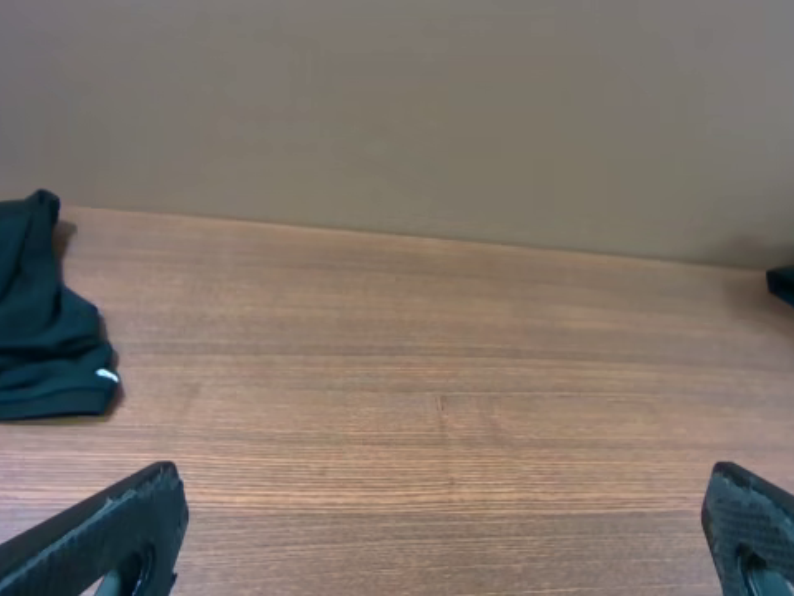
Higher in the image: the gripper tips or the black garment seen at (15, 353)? In the image, the black garment seen at (15, 353) appears higher than the gripper tips.
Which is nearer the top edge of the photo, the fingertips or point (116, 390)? Point (116, 390) is closer to the top edge than the fingertips.
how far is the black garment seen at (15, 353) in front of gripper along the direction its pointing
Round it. 21 centimetres ahead.
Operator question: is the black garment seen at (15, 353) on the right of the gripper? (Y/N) N
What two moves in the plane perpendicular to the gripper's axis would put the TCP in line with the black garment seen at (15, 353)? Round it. It's 27 centimetres to the left and 10 centimetres down in the gripper's frame.
